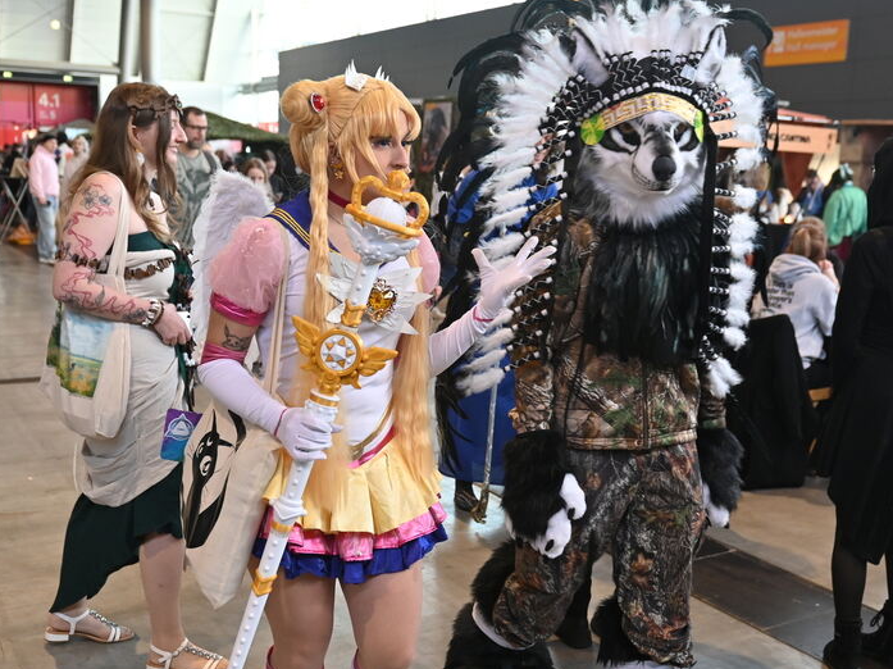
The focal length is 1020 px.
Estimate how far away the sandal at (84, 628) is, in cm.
341.3
